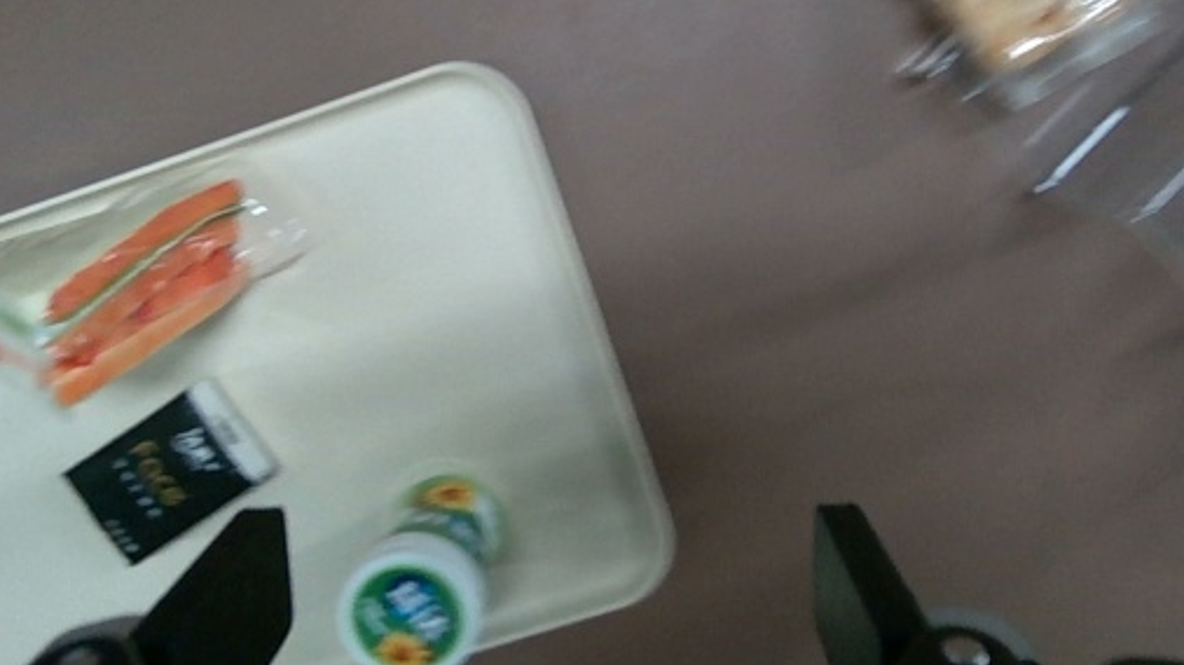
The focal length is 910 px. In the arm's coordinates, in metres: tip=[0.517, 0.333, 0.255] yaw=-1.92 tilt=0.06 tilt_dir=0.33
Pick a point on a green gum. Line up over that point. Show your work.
Green gum: pixel (415, 605)
Going straight down, the gripper lands at: (621, 273)
Gap right in the image ≈ -0.079 m
Gap up in the image ≈ -0.117 m
Image right, in the arm's axes = (cos(yaw), sin(yaw)) = (cos(-1.92), sin(-1.92)) = (-0.342, -0.940)
Image up, in the arm's axes = (-sin(yaw), cos(yaw)) = (0.940, -0.342)
Move = gap right · image right + gap up · image up = -0.079 · (-0.342, -0.940) + (-0.117) · (0.940, -0.342) = (-0.083, 0.114) m
Target = tip + move = (0.517, 0.333) + (-0.083, 0.114) = (0.434, 0.447) m
Length of the move = √((-0.083)² + 0.114²) = 0.141 m
Lined up to begin with (within 0.02 m)? 0.141 ≥ 0.02, so no
